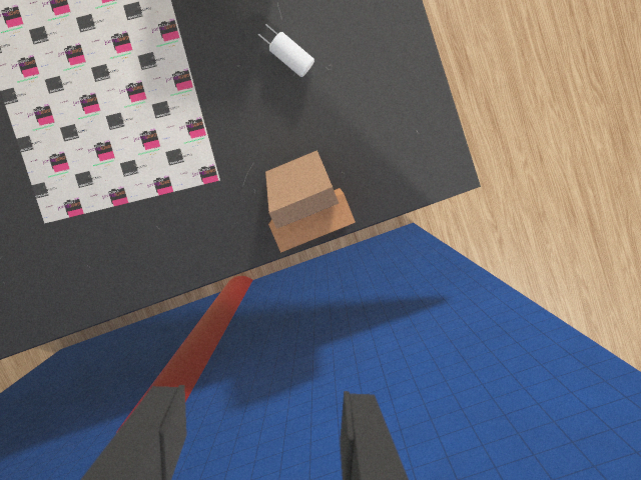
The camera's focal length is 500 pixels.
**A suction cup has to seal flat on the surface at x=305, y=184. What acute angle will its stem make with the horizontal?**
19°

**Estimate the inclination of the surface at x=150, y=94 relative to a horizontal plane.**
0°

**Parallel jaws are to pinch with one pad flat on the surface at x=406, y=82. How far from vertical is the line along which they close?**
0°

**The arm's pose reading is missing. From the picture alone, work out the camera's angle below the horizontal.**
81°

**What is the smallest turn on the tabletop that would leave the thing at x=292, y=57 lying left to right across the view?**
39°

